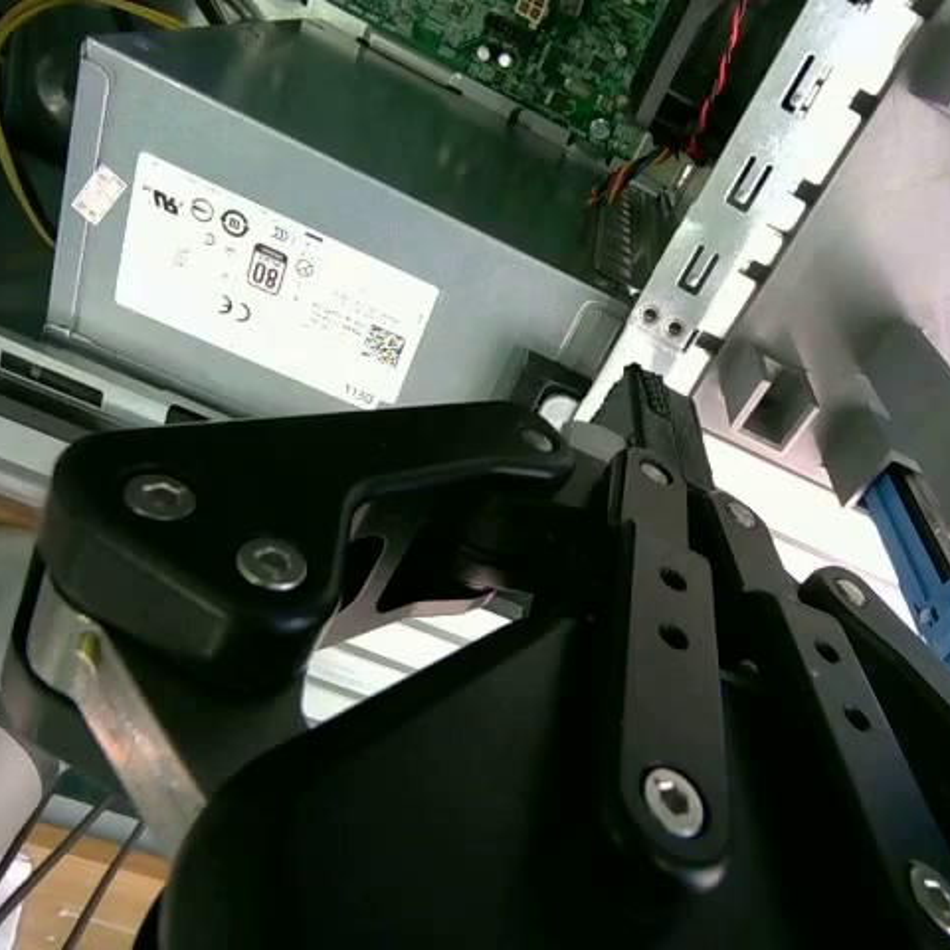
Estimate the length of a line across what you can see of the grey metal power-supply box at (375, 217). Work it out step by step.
True size ≈ 14.2 cm
Edge pixels: (62, 217), (586, 217)
Apparent size = 586 − 62 = 524 px
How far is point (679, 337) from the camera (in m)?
0.19
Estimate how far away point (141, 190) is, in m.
0.19
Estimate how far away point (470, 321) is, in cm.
20.5
